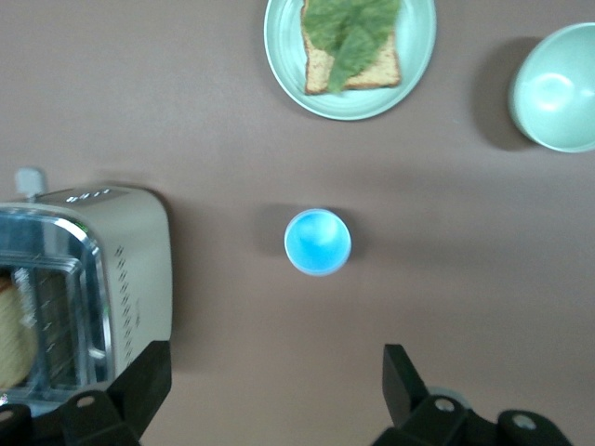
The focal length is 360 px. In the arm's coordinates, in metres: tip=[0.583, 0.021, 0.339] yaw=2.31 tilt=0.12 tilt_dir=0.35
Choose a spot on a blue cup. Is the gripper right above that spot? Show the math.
Blue cup: at (317, 236)
Spot straight below the gripper: (303, 225)
Error right in the image: about 0.019 m
Error up in the image: about -0.018 m
Image right, in the arm's axes = (cos(yaw), sin(yaw)) = (cos(2.31), sin(2.31)) = (-0.674, 0.739)
Image up, in the arm's axes = (-sin(yaw), cos(yaw)) = (-0.739, -0.674)
Move = error right * image right + error up * image up = 0.019 * (-0.674, 0.739) + (-0.018) * (-0.739, -0.674) = (0.000, 0.026) m
New position = tip + move = (0.583, 0.021) + (0.000, 0.026) = (0.583, 0.047) m
Distance to move = sqrt(0.000^2 + 0.026^2) = 0.026 m
Lined up (within 0.02 m)? 0.026 >= 0.02, so no
